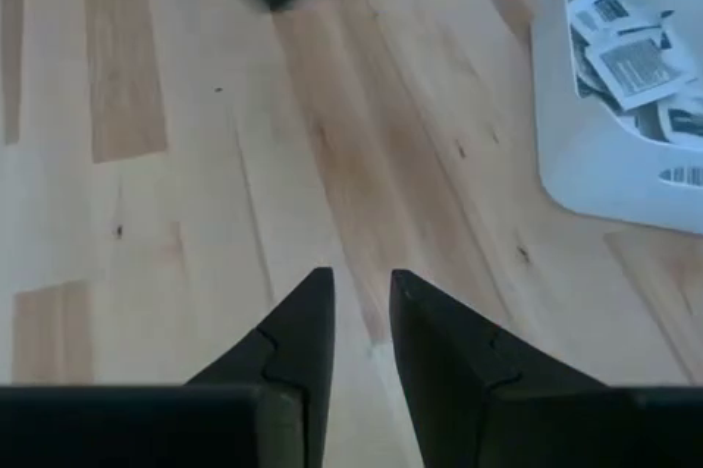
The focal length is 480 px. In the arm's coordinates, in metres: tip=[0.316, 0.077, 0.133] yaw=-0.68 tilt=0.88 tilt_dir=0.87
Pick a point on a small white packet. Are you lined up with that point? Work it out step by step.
Small white packet: pixel (642, 78)
Spot straight below the gripper: (336, 387)
Error right in the image ≈ 0.203 m
Error up in the image ≈ 0.191 m
Image right, in the arm's axes = (cos(yaw), sin(yaw)) = (cos(-0.68), sin(-0.68)) = (0.778, -0.629)
Image up, in the arm's axes = (-sin(yaw), cos(yaw)) = (0.629, 0.778)
Move = error right × image right + error up × image up = 0.203 × (0.778, -0.629) + 0.191 × (0.629, 0.778) = (0.278, 0.021) m
New position = tip + move = (0.316, 0.077) + (0.278, 0.021) = (0.594, 0.098) m
Length of the move = √(0.278² + 0.021²) = 0.279 m
Lined up (within 0.02 m)? 0.279 ≥ 0.02, so no
